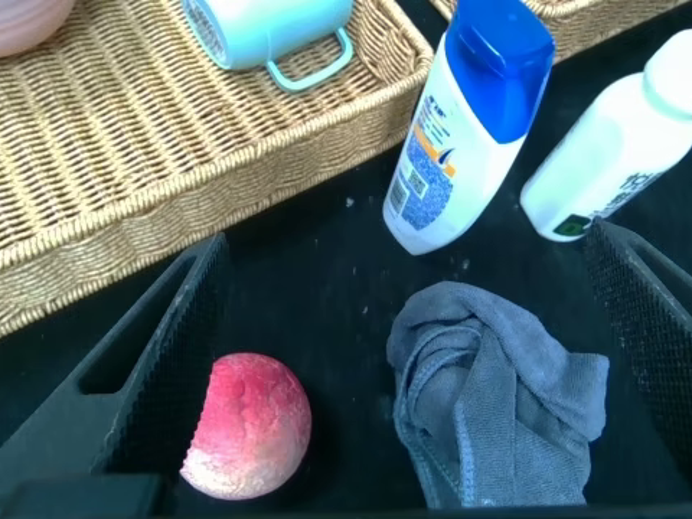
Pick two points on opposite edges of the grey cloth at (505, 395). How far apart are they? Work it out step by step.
Actual size ~ 10.8 cm
Edges: (397, 395), (604, 395)
Size in pixels = 604 - 397 = 207 px
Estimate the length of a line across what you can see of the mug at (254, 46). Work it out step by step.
Actual size ~ 10.8 cm
Edges: (202, 46), (352, 46)
Size in pixels = 352 - 202 = 150 px
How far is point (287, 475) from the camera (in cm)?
21.4
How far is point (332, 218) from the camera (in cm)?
31.8
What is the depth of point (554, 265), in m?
0.332
